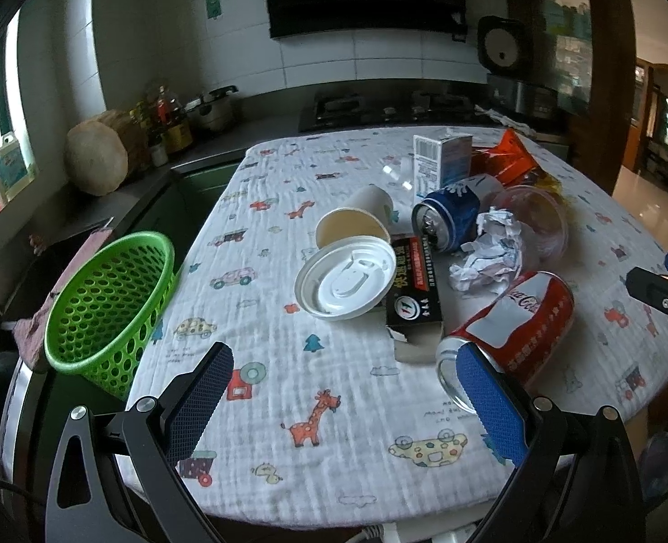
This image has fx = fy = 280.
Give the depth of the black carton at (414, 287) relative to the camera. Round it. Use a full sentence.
Seen from the camera, the black carton at (414, 287) lies at a depth of 23 centimetres.
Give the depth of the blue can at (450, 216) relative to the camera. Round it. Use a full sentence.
Seen from the camera, the blue can at (450, 216) lies at a depth of 24 centimetres.
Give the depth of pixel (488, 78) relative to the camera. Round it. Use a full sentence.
Seen from the camera, pixel (488, 78) lies at a depth of 84 centimetres.
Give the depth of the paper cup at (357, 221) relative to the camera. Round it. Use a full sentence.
Seen from the camera, the paper cup at (357, 221) lies at a depth of 25 centimetres.
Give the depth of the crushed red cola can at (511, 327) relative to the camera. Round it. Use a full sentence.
Seen from the camera, the crushed red cola can at (511, 327) lies at a depth of 14 centimetres.
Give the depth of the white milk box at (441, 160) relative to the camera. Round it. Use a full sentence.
Seen from the camera, the white milk box at (441, 160) lies at a depth of 26 centimetres.
